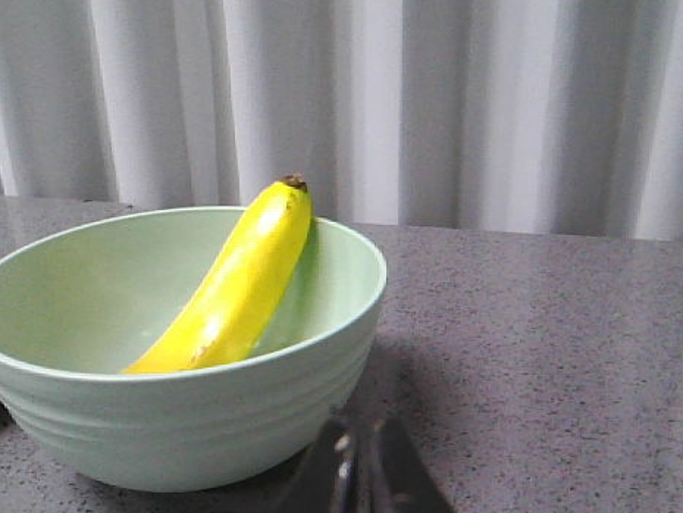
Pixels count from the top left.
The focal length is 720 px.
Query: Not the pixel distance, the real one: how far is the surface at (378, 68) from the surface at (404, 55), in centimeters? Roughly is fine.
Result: 3 centimeters
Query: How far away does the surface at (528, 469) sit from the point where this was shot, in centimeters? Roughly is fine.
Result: 35 centimeters
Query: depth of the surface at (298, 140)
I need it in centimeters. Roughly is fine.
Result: 71 centimeters
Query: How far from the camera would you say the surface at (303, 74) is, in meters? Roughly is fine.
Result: 0.69 meters
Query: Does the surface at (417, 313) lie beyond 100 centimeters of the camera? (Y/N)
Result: N
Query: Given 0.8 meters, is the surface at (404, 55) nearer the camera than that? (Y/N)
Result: Y
